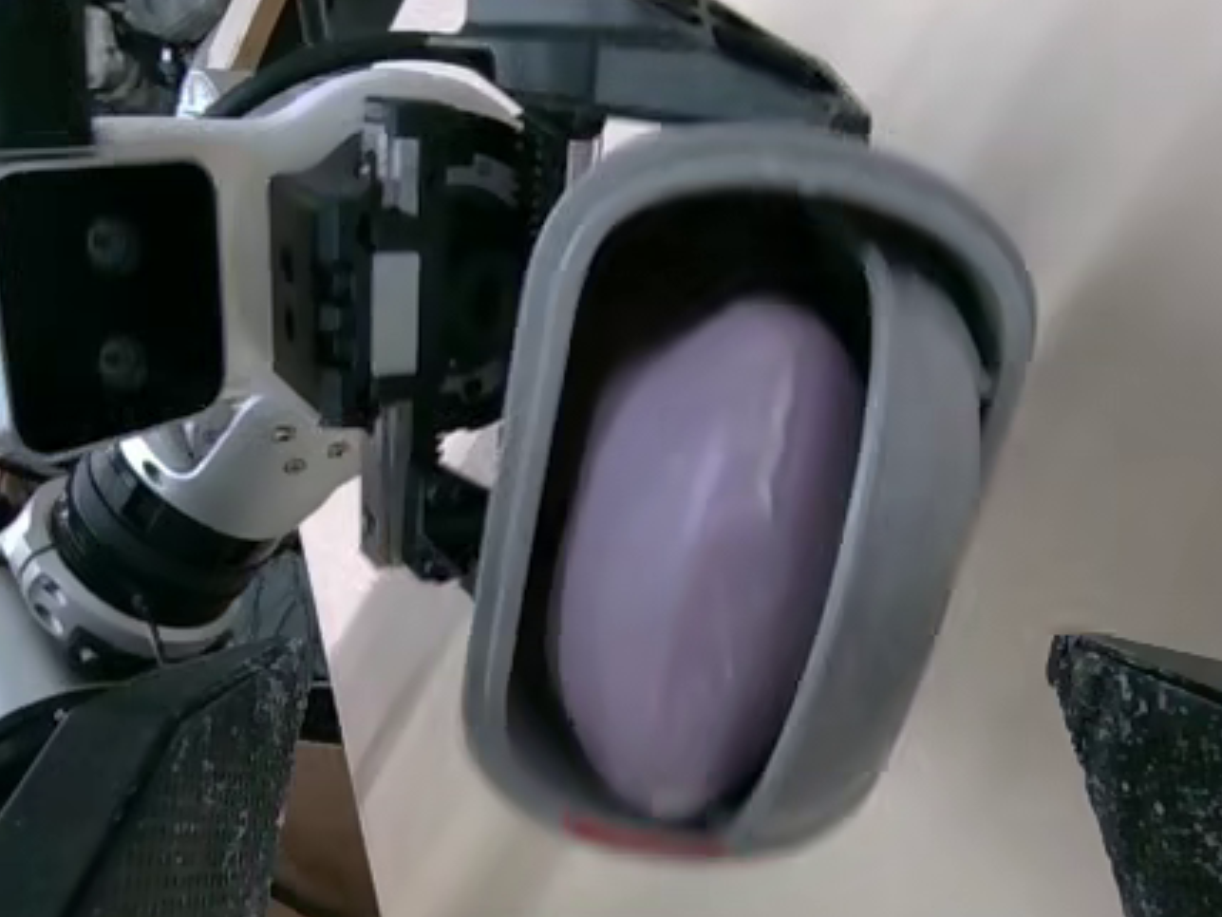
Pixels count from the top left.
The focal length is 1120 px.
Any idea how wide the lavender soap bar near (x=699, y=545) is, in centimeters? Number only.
2.0
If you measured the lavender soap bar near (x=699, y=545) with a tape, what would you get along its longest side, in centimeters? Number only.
3.9
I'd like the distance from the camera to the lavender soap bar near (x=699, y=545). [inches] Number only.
3.1
